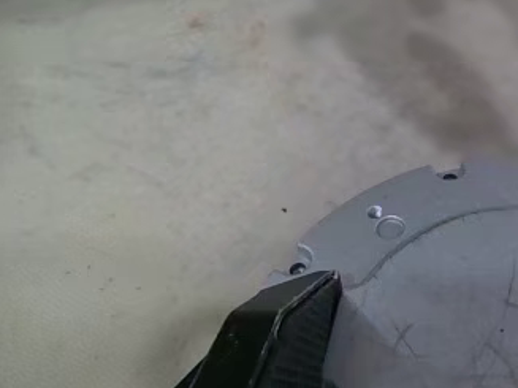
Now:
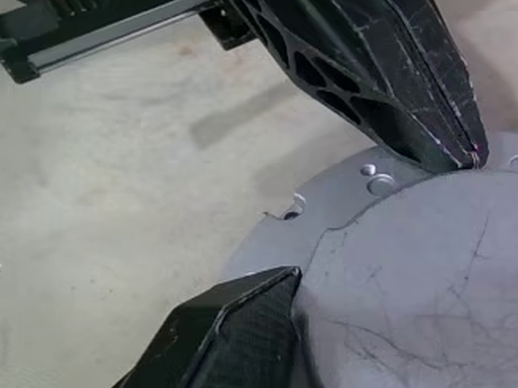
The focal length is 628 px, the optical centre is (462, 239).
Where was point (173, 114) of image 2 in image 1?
[182, 90]
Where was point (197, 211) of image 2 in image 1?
[208, 200]
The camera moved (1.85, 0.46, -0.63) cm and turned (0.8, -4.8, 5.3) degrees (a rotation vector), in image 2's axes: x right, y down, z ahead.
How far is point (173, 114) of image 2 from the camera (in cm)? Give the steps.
In image 1: (182, 90)
Lens distortion: small
Corrected for the turn = (182, 90) rotated by (-0.8, 4.8, -5.3) degrees = (232, 127)
Disparity in x = 232 - 173 = 59 px
Pixels from centre = 232 - 462 = -230 px
Depth = (focal length * move right - pixels from centre * move ahead) / disparity = (628 * 1.85 - (-230) * (-0.63)) / 59 = (1161.8 - 144.9) / 59 = 1016.9 / 59 = 17.2 cm
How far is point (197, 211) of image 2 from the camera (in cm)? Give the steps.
In image 1: (208, 200)
Lens distortion: small
Corrected for the turn = (208, 200) rotated by (-0.8, 4.8, -5.3) degrees = (265, 230)
Disparity in x = 265 - 197 = 68 px
Pixels from centre = 265 - 462 = -197 px
Depth = (focal length * move right - pixels from centre * move ahead) / disparity = (628 * 1.85 - (-197) * (-0.63)) / 68 = (1161.8 - 124.11) / 68 = 1037.69 / 68 = 15.3 cm
